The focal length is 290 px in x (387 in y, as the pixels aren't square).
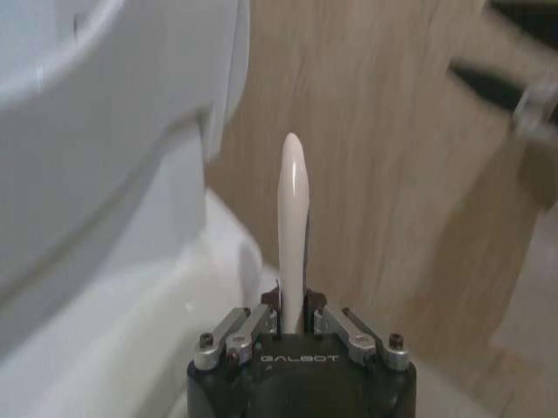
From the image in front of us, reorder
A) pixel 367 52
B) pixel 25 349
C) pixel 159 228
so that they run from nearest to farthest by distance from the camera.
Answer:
pixel 25 349 < pixel 159 228 < pixel 367 52

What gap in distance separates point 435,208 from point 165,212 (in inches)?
18.02

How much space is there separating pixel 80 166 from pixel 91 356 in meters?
0.09

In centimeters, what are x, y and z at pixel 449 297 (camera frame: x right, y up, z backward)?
(31.9, -12.1, -53.9)

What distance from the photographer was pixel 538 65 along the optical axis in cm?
41.0

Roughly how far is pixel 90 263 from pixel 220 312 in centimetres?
10.7

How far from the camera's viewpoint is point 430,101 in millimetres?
461

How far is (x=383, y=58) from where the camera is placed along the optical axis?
46.5cm

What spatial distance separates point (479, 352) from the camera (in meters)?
0.55

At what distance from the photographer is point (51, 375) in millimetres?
158

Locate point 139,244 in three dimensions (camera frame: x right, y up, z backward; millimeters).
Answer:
(-106, -18, -212)

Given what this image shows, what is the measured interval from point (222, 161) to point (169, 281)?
41.1cm

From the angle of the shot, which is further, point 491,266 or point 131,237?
point 491,266

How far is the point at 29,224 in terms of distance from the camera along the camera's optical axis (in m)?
0.13

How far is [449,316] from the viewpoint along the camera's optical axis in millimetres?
549

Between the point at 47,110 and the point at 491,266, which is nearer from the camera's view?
the point at 47,110

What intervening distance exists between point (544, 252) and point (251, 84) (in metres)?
0.53

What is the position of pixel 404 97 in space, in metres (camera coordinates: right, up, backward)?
(0.203, 0.144, -0.471)

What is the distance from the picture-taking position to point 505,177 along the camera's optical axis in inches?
18.00

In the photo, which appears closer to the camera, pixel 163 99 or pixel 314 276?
pixel 163 99

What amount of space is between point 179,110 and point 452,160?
1.472ft

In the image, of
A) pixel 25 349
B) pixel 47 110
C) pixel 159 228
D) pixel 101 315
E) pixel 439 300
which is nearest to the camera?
pixel 47 110

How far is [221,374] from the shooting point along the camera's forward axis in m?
0.12
